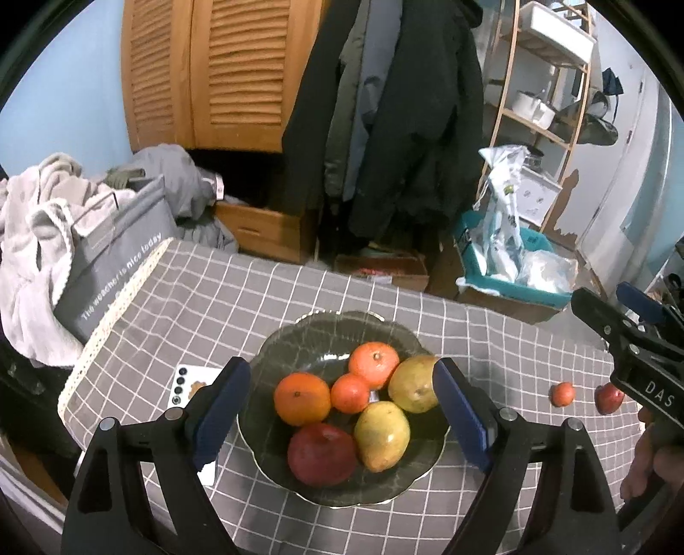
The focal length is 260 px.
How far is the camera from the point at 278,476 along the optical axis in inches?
8.15

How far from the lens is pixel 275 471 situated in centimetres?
21.2

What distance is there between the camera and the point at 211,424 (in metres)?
0.07

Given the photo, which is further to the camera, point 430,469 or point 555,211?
point 555,211

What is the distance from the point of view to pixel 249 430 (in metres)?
0.25

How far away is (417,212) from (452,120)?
26.1cm

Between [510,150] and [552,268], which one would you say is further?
[552,268]

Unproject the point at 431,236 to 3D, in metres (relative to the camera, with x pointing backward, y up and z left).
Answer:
(-0.830, 0.173, -0.307)

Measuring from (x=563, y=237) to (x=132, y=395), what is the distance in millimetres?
2297

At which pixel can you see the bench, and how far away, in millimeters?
(492, 342), 362 millimeters

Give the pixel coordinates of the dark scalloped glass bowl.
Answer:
(274, 350)

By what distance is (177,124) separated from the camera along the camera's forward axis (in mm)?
592

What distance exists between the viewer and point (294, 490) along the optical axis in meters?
0.19

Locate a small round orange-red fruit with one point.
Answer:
[562, 393]

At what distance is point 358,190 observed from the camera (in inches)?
21.15

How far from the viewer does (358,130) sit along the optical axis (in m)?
0.47

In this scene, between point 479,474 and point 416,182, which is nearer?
point 479,474

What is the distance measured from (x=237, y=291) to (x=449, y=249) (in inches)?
21.59

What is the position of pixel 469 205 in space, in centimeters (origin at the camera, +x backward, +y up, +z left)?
(-61.2, 22.1, -34.1)

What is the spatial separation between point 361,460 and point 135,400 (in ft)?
0.99

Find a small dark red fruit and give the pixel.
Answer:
(609, 398)
